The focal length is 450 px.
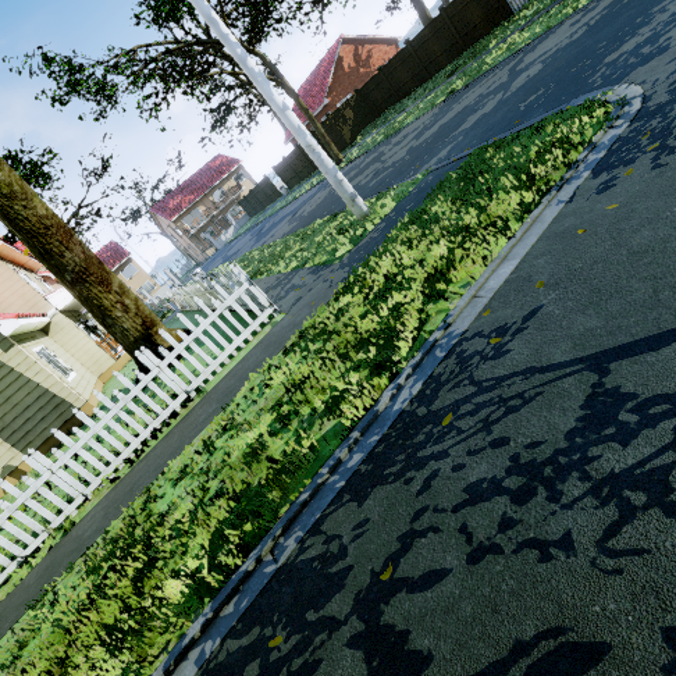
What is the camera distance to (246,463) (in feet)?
13.4

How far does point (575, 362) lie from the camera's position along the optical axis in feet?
8.18

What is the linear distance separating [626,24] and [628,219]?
6261 millimetres

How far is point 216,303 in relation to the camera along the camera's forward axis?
728cm

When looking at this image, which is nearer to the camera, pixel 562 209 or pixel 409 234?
pixel 562 209

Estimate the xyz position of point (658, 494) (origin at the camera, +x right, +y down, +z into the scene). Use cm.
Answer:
(122, 59, 174)

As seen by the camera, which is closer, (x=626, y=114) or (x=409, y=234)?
(x=626, y=114)

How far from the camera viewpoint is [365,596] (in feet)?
7.59

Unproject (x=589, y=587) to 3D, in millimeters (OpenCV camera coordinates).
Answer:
(914, 902, 1672)

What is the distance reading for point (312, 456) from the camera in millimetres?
3557

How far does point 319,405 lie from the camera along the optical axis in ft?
13.7

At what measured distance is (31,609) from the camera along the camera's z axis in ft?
16.3

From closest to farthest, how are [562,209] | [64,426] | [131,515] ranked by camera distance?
[562,209] → [131,515] → [64,426]

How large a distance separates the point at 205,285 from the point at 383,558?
9.86 meters

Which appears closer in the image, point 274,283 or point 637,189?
point 637,189

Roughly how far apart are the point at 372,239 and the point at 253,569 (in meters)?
5.48

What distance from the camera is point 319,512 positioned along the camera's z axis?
10.1 ft

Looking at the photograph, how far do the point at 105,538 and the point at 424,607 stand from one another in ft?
14.1

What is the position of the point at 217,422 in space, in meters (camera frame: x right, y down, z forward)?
(-1.47, 1.01, 5.51)

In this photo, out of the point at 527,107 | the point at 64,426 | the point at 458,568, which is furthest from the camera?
the point at 64,426

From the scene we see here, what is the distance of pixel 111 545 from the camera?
478cm

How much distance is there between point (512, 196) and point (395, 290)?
1530mm

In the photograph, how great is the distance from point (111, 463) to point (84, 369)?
11916 millimetres
